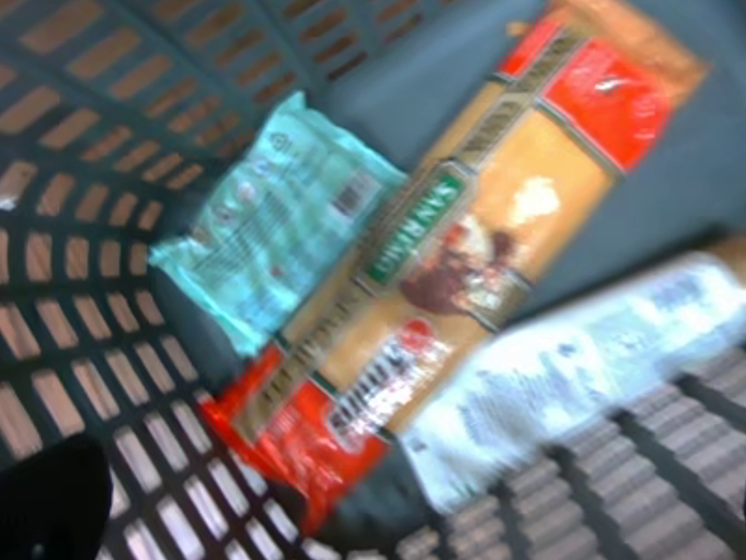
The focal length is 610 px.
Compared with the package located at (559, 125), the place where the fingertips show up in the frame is lower.
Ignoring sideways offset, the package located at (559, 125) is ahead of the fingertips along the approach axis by 238 mm.
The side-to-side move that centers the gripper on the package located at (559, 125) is 72 mm to the right.
